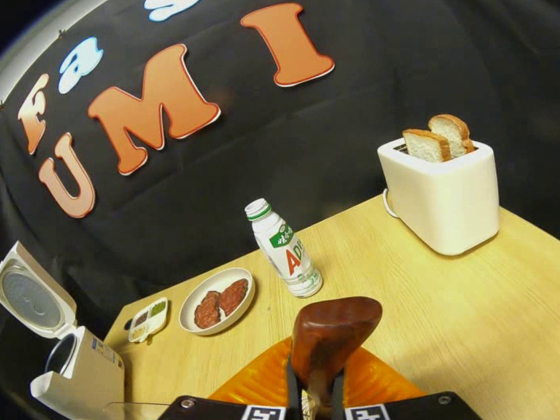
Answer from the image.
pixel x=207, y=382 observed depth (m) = 0.317
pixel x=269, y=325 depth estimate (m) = 0.393
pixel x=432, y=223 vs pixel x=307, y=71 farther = pixel x=307, y=71
